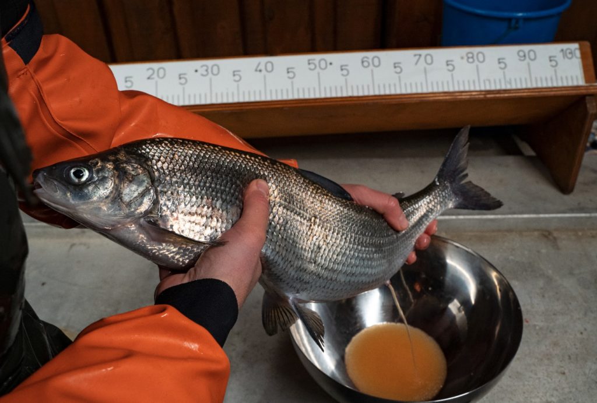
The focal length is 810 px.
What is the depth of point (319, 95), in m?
1.508
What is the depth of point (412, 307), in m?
1.295
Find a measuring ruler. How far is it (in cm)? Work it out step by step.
Location: (357, 72)
Endpoints: (120, 82), (579, 65)
Apparent span = sqrt((579 - 120)^2 + (82 - 65)^2) = 459 px
True span ≈ 86.0 cm
Distance from the camera = focal length * true span / apparent span = 810 * 86.0 / 459 = 151.8 cm
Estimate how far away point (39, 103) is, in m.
0.983
